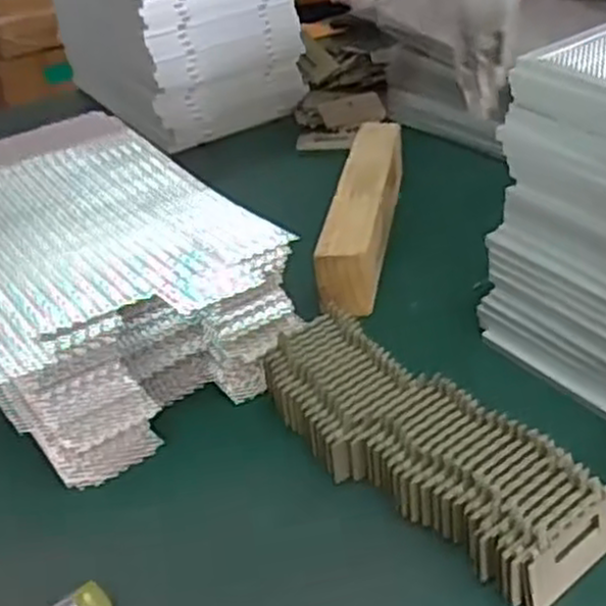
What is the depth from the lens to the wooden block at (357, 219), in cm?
81.5
